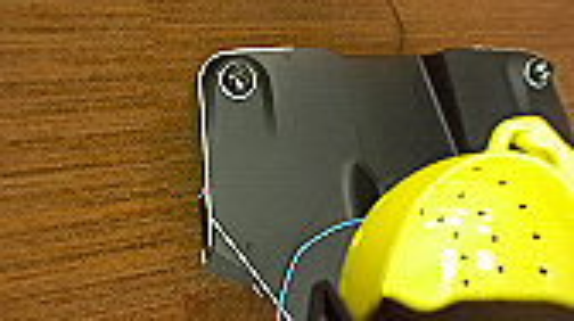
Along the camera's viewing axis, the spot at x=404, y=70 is 577 mm out.
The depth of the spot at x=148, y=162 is 676 mm.
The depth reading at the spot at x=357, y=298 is 148 mm.
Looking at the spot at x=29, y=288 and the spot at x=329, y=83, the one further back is the spot at x=29, y=288.
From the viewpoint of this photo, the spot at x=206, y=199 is 405 mm away.
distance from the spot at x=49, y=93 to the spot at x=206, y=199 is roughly 515 mm
